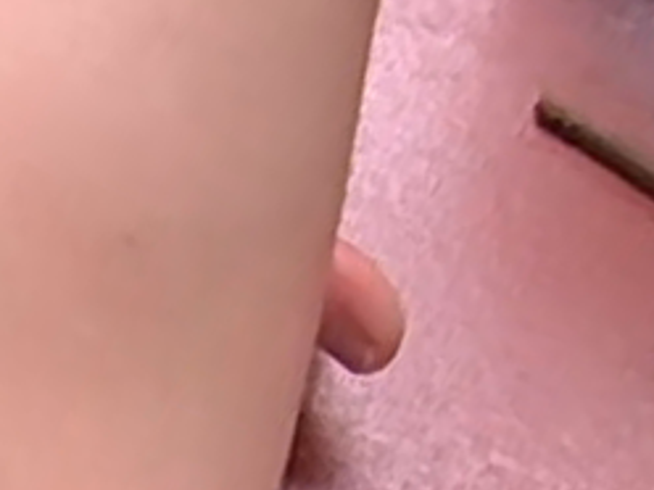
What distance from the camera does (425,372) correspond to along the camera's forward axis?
0.437 metres

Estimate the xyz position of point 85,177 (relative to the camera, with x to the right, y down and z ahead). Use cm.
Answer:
(-4.1, -1.1, 28.4)

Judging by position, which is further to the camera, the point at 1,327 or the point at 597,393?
the point at 597,393

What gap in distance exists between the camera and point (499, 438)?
1.417 ft

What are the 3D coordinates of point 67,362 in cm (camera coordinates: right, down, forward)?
(-4.4, 2.0, 28.4)

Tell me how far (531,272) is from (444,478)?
0.070 m

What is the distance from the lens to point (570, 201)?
483 mm

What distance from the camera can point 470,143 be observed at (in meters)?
0.486

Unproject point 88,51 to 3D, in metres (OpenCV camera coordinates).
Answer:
(-0.041, -0.034, 0.286)

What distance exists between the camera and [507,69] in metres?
0.503

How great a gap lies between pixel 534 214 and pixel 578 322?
3.6 cm

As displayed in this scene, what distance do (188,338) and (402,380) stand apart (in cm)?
14.2

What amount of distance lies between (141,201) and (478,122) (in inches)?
8.55

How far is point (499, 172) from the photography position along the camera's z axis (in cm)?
48.2

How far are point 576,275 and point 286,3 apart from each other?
18.5 cm

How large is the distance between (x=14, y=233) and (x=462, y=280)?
7.77 inches

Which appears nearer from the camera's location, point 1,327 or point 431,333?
point 1,327

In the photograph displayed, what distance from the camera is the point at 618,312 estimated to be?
1.514ft

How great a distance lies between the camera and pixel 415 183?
1.557ft

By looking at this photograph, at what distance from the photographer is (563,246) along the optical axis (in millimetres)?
473
